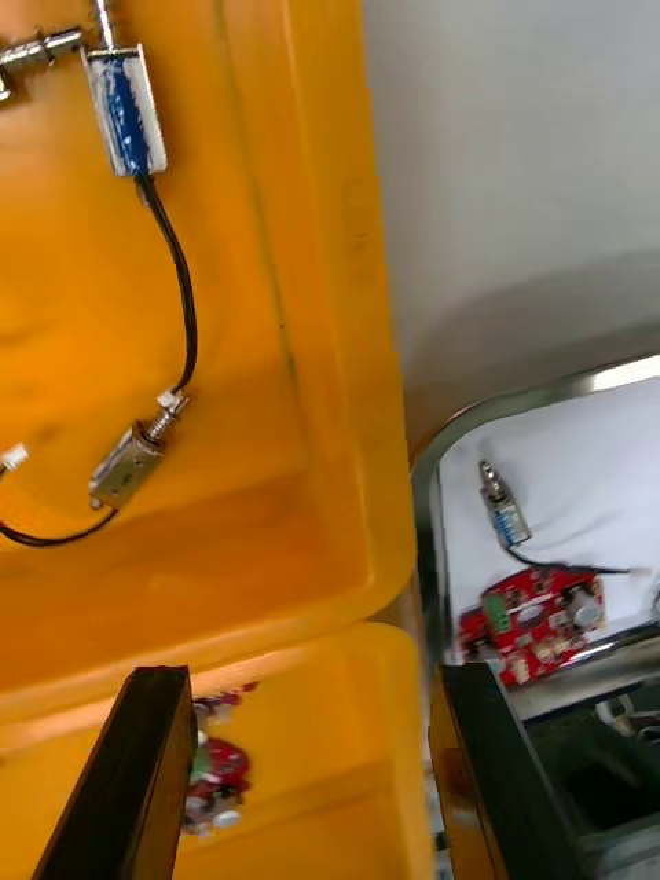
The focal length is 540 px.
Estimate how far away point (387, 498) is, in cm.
16.1
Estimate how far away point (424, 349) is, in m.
0.217
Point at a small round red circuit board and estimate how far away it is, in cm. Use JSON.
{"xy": [530, 624], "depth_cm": 31.9}
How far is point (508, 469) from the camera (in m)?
0.258
